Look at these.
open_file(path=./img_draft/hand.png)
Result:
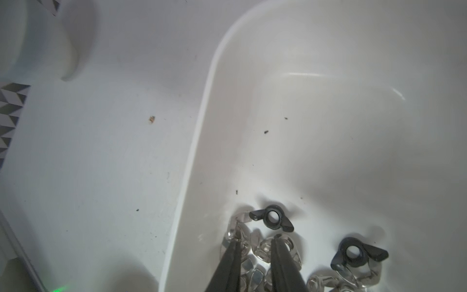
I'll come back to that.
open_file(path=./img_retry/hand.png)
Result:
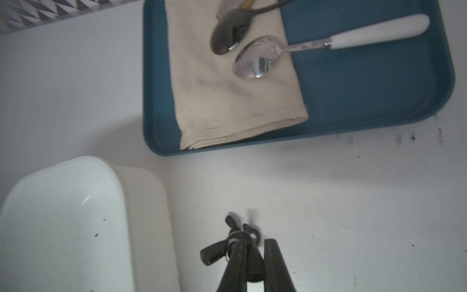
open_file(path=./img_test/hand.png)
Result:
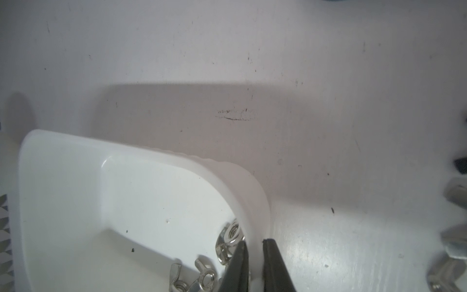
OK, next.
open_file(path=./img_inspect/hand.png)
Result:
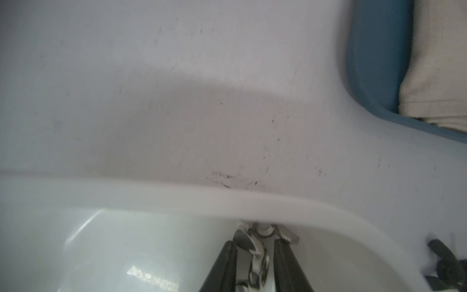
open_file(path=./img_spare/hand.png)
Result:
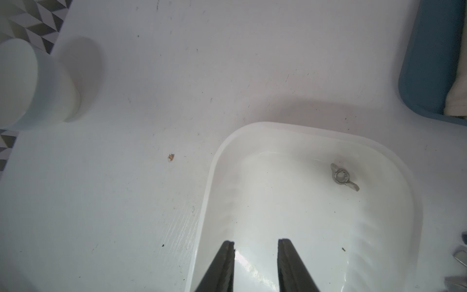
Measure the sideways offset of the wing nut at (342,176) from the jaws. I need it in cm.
Probably 10.8 cm to the right.

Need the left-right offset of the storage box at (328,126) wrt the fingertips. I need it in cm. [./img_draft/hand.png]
I'd say 7.2 cm to the right.

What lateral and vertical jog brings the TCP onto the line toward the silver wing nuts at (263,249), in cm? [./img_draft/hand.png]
Move 1.8 cm to the right and 5.6 cm down to align with the silver wing nuts at (263,249).

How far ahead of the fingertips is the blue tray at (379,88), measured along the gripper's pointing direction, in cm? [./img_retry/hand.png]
Looks like 9.8 cm.

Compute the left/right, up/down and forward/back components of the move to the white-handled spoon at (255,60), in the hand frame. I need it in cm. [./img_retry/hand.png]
Estimate: 1.2 cm to the right, 8.9 cm up and 11.9 cm forward.

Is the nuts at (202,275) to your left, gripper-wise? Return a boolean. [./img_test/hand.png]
true

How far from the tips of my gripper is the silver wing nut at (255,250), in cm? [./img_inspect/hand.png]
About 1.5 cm.

